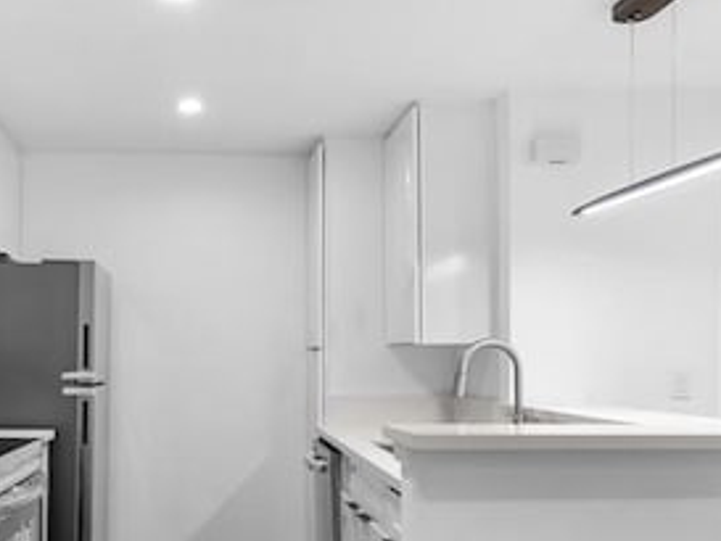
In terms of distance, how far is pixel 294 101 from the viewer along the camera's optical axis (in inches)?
166

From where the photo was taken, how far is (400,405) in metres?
4.72

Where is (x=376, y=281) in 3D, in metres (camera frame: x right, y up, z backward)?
(0.07, -0.06, -4.82)

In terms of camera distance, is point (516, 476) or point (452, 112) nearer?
point (516, 476)

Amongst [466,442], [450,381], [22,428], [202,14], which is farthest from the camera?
[450,381]

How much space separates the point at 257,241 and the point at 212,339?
60 centimetres

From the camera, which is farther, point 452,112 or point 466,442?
point 452,112

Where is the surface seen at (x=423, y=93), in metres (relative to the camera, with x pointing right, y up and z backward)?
(0.25, 0.75, -4.20)

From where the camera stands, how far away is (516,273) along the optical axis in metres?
4.17

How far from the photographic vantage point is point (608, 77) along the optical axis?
4111 mm

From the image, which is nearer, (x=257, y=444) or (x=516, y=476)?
(x=516, y=476)

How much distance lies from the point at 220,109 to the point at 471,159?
116 centimetres

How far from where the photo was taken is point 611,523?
7.81ft

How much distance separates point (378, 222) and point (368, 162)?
12.5 inches

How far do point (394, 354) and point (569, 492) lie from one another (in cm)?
245

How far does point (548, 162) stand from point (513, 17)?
98 cm

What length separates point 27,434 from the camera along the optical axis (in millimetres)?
3790

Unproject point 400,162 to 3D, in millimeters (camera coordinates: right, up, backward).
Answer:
(169, 499, -4534)

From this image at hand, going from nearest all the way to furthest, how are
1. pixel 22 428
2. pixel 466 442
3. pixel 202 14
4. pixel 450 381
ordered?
pixel 466 442
pixel 202 14
pixel 22 428
pixel 450 381

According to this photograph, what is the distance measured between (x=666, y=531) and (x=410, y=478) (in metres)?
0.65

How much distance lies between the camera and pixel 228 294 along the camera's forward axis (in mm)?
5148

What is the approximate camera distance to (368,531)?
3217 mm

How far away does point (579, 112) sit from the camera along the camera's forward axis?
427cm
